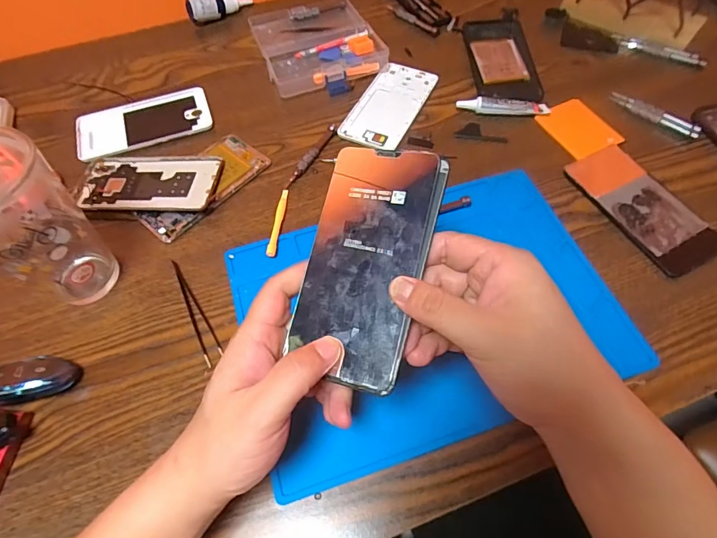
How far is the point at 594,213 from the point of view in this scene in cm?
43.6

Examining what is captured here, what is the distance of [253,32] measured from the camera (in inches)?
23.75

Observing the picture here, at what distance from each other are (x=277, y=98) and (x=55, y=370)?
37.7 centimetres

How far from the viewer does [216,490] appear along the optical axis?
0.24 m

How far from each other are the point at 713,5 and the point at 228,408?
0.80 meters

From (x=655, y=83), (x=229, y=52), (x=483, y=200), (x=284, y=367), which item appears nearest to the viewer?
(x=284, y=367)

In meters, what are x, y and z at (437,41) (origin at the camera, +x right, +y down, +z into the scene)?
(0.106, -0.307, 0.590)

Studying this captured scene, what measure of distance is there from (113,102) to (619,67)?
641 millimetres

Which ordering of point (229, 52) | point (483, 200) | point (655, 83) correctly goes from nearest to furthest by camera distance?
1. point (483, 200)
2. point (655, 83)
3. point (229, 52)

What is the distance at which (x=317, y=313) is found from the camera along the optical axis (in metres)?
0.27

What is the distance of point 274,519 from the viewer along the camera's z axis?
1.029 feet

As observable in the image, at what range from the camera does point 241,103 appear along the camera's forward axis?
1.762 feet

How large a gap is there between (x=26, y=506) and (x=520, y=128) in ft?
1.88

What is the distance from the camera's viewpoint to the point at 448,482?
319mm

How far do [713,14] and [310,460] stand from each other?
770 millimetres

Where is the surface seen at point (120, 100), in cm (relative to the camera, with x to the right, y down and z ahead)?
(-29.8, -21.1, 54.7)

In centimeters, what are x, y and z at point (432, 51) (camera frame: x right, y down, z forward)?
(9.9, -28.9, 58.0)

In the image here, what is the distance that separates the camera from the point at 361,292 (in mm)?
267

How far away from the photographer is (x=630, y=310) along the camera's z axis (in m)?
0.39

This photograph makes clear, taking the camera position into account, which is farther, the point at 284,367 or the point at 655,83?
the point at 655,83

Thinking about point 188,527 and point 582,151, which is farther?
point 582,151

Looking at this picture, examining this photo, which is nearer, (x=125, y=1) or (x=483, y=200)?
(x=483, y=200)

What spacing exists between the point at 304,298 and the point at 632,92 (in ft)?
1.64
